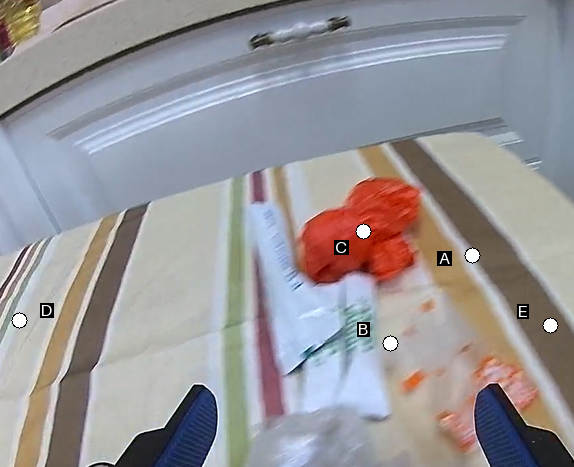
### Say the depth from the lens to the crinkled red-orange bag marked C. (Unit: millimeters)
It's about 234 millimeters away.

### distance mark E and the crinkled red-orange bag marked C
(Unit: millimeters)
My estimate is 119 millimeters.

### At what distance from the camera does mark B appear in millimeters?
It's roughly 207 millimeters from the lens.

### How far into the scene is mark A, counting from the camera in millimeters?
Mark A sits about 245 millimeters away.

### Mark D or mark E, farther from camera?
The more distant is mark D.

